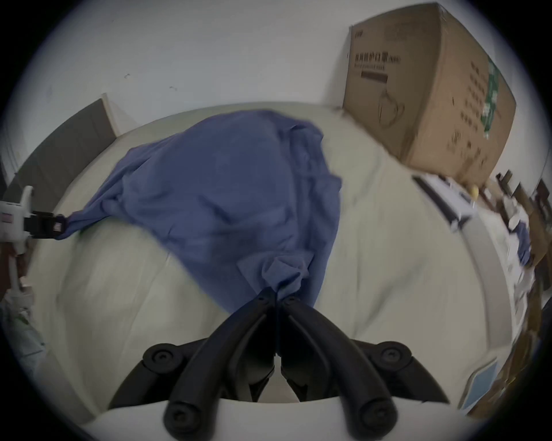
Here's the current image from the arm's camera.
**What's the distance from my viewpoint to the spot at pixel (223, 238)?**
Close to 16.6 centimeters.

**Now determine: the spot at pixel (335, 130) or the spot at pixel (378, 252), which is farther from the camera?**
The spot at pixel (335, 130).

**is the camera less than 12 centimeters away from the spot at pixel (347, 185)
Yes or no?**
No.

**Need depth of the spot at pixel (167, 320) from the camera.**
Its depth is about 11.7 centimeters.

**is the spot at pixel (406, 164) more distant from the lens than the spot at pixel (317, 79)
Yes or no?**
No.

